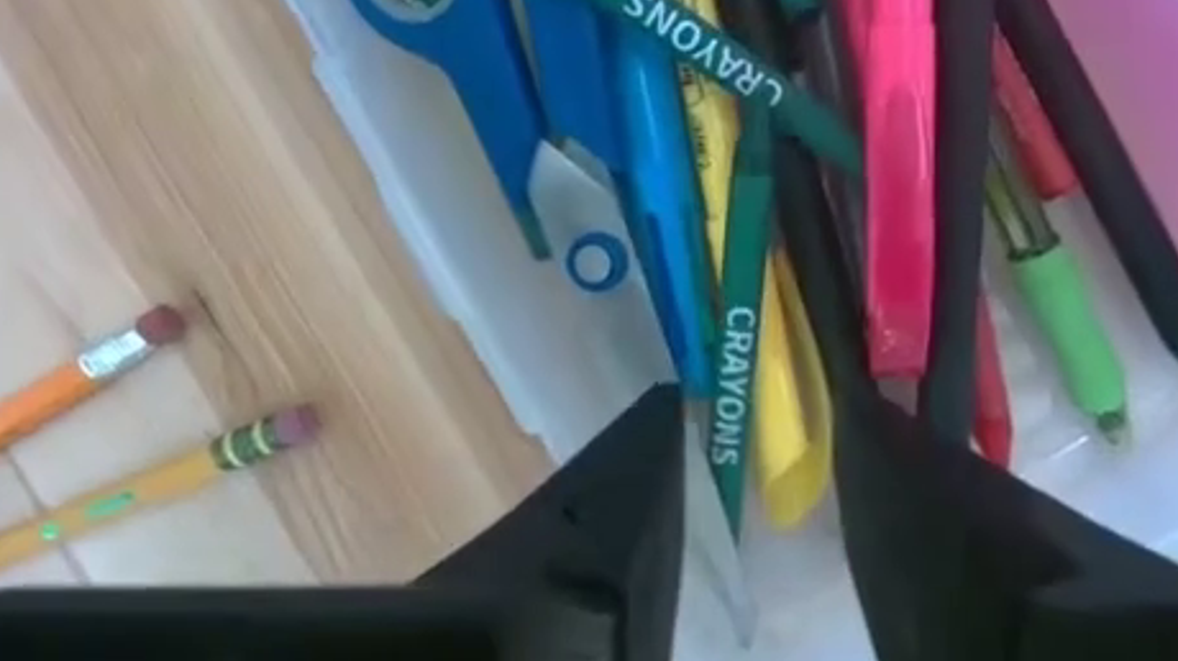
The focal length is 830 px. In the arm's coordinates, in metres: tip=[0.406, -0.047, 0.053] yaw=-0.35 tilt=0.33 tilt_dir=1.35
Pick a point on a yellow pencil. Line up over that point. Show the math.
Yellow pencil: pixel (282, 431)
Going straight down, the gripper lands at: (746, 366)
Gap right in the picture ≈ -0.098 m
Gap up in the picture ≈ -0.017 m
Picture right, in the arm's axes = (cos(yaw), sin(yaw)) = (cos(-0.35), sin(-0.35)) = (0.939, -0.343)
Picture up, in the arm's axes = (-sin(yaw), cos(yaw)) = (0.343, 0.939)
Move = gap right · picture right + gap up · picture up = -0.098 · (0.939, -0.343) + (-0.017) · (0.343, 0.939) = (-0.098, 0.018) m
Goal = tip + move = (0.406, -0.047) + (-0.098, 0.018) = (0.308, -0.029) m
Distance to move = √((-0.098)² + 0.018²) = 0.100 m
Lined up to begin with (within 0.02 m)? 0.100 ≥ 0.02, so no
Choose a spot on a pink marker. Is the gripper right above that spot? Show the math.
Pink marker: pixel (902, 362)
Going straight down, the gripper lands at: (746, 366)
Gap right in the picture ≈ 0.029 m
Gap up in the picture ≈ 0.001 m
Picture right, in the arm's axes = (cos(yaw), sin(yaw)) = (cos(-0.35), sin(-0.35)) = (0.939, -0.343)
Picture up, in the arm's axes = (-sin(yaw), cos(yaw)) = (0.343, 0.939)
Move = gap right · picture right + gap up · picture up = 0.029 · (0.939, -0.343) + 0.001 · (0.343, 0.939) = (0.028, -0.009) m
Goal = tip + move = (0.406, -0.047) + (0.028, -0.009) = (0.434, -0.056) m
Distance to move = √(0.028² + (-0.009)²) = 0.029 m
Lined up (within 0.02 m)? 0.029 ≥ 0.02, so no
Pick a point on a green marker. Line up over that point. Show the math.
Green marker: pixel (1046, 267)
Going straight down, the gripper lands at: (746, 366)
Gap right in the picture ≈ 0.057 m
Gap up in the picture ≈ 0.019 m
Picture right, in the arm's axes = (cos(yaw), sin(yaw)) = (cos(-0.35), sin(-0.35)) = (0.939, -0.343)
Picture up, in the arm's axes = (-sin(yaw), cos(yaw)) = (0.343, 0.939)
Move = gap right · picture right + gap up · picture up = 0.057 · (0.939, -0.343) + 0.019 · (0.343, 0.939) = (0.060, -0.002) m
Goal = tip + move = (0.406, -0.047) + (0.060, -0.002) = (0.466, -0.049) m
Distance to move = √(0.060² + (-0.002)²) = 0.060 m
Lined up to begin with (within 0.02 m)? 0.060 ≥ 0.02, so no
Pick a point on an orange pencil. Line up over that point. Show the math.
Orange pencil: pixel (106, 359)
Going straight down, the gripper lands at: (746, 366)
Gap right in the picture ≈ -0.136 m
Gap up in the picture ≈ -0.002 m
Picture right, in the arm's axes = (cos(yaw), sin(yaw)) = (cos(-0.35), sin(-0.35)) = (0.939, -0.343)
Picture up, in the arm's axes = (-sin(yaw), cos(yaw)) = (0.343, 0.939)
Move = gap right · picture right + gap up · picture up = -0.136 · (0.939, -0.343) + (-0.002) · (0.343, 0.939) = (-0.128, 0.045) m
Goal = tip + move = (0.406, -0.047) + (-0.128, 0.045) = (0.278, -0.002) m
Distance to move = √((-0.128)² + 0.045²) = 0.136 m
Lined up to begin with (within 0.02 m)? 0.136 ≥ 0.02, so no
